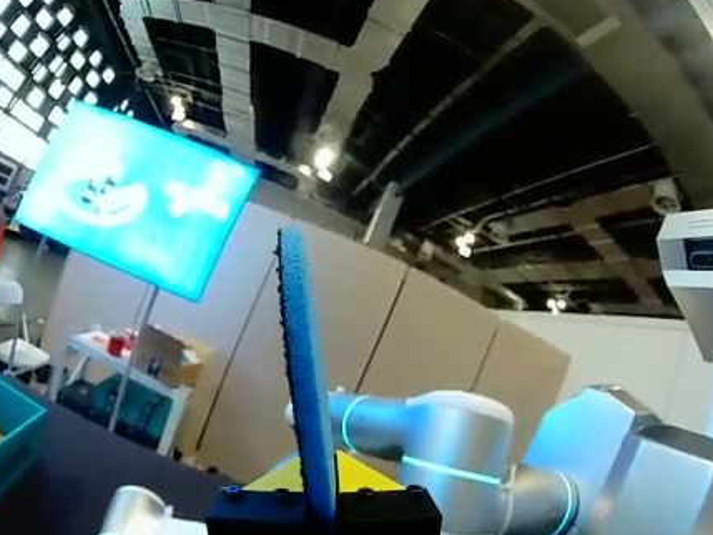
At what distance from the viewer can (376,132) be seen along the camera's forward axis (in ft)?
19.258

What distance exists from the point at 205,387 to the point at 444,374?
160.3 centimetres

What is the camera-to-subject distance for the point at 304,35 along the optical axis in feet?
13.739

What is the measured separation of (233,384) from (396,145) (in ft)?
16.791

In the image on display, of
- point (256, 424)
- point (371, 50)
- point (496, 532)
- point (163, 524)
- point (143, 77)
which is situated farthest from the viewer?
point (143, 77)

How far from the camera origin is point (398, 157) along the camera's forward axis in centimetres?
618.3

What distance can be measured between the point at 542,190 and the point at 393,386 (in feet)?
15.192

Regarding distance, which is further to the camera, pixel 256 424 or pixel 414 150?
pixel 414 150

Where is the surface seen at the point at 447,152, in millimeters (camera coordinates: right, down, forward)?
(1445, -1843, 5222)

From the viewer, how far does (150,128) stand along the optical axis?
50.59 inches

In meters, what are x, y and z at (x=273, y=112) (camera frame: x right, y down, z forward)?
(-1.525, -3.060, 6.226)

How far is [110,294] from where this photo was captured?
2.044m

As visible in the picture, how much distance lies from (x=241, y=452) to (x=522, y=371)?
82.94 inches

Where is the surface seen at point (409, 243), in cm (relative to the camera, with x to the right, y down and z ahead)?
(119.8, -55.6, 787.5)

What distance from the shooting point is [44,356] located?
4.767 ft

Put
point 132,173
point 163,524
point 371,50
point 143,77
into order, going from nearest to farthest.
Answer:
1. point 163,524
2. point 132,173
3. point 371,50
4. point 143,77

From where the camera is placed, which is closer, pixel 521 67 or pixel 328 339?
pixel 328 339

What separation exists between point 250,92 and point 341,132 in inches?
72.63

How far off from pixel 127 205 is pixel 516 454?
3.038m

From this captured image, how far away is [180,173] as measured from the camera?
1355 mm

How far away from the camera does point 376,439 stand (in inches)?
17.27

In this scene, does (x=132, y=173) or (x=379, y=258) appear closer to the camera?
(x=132, y=173)

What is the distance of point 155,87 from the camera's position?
603.3 cm
